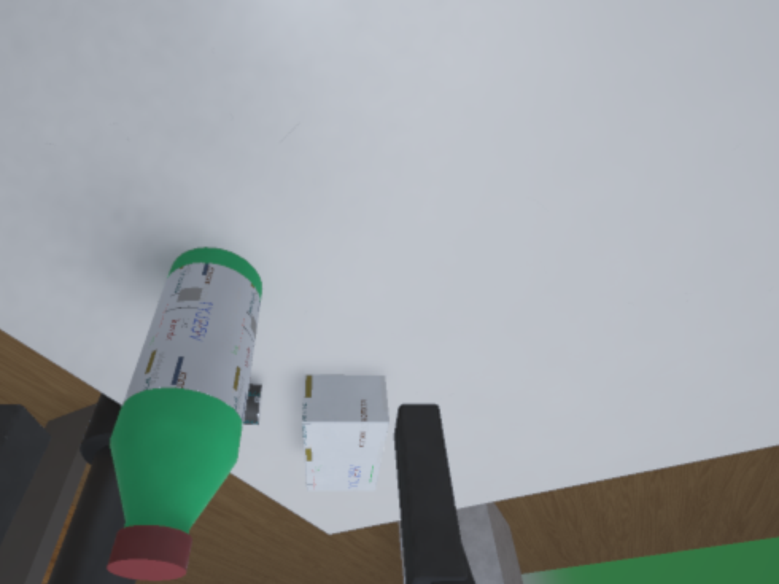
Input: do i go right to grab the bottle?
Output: no
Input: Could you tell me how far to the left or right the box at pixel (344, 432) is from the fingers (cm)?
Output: 3.1 centimetres right
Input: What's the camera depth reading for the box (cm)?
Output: about 35.4 centimetres
